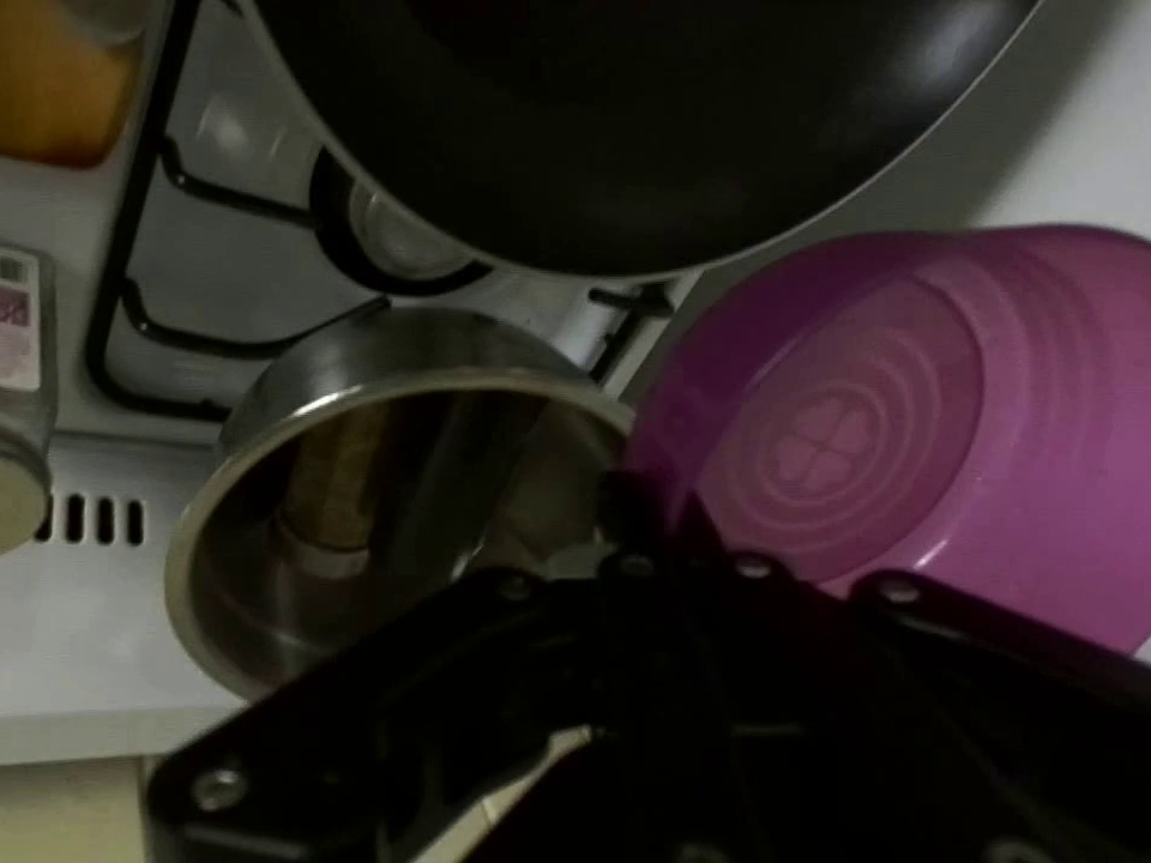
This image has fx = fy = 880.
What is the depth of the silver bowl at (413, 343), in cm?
26.7
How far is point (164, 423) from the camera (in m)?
0.367
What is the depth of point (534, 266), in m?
0.272
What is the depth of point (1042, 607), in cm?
19.6
